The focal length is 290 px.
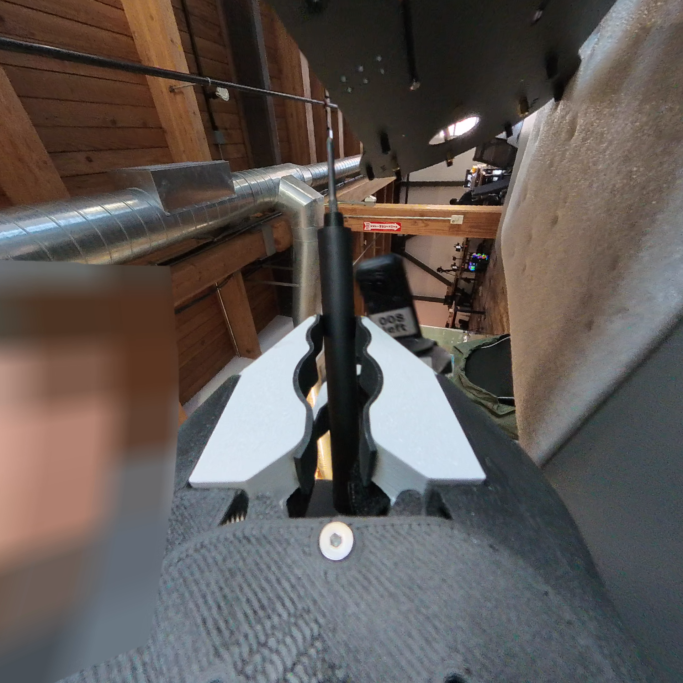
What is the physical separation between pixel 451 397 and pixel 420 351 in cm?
15.8

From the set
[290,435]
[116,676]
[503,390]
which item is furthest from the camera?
[503,390]

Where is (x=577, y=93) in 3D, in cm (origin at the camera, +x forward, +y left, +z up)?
(17.7, -14.6, 15.4)

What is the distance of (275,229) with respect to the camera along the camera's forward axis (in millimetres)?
2919

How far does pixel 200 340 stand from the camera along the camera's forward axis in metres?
3.036

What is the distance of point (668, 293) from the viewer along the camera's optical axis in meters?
0.081

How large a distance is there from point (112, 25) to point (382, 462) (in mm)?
3185

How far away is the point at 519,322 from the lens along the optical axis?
0.221 m

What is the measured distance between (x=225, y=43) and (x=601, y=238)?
13.416 feet

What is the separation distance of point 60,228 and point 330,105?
4017 millimetres

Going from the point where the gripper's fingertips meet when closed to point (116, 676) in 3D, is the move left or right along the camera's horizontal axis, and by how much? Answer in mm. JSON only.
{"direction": "left", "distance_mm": 28}

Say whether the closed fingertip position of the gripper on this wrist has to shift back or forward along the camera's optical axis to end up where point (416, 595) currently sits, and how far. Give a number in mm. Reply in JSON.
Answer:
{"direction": "back", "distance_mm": 109}

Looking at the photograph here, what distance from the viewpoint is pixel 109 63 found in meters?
1.456

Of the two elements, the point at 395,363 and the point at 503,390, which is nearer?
the point at 395,363

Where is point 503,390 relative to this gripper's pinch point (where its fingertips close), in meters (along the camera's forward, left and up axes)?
(1.266, -0.806, -0.255)

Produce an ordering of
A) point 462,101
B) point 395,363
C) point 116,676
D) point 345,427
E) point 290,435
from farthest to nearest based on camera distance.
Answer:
point 462,101, point 345,427, point 395,363, point 290,435, point 116,676

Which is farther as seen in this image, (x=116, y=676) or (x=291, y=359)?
(x=291, y=359)

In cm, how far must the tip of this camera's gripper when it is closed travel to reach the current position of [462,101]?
16.3

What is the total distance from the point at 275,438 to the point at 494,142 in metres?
4.585

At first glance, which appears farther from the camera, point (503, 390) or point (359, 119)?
point (503, 390)

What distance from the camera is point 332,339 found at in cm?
14.1

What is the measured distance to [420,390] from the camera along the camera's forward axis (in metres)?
0.088

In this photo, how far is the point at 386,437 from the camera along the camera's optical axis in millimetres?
73

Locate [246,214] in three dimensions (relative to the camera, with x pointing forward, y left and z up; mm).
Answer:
(2492, 824, 1106)

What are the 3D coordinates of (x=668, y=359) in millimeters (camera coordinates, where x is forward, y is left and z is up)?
(82, -93, -5)

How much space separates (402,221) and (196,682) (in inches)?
144.12

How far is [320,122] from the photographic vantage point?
14.018 feet
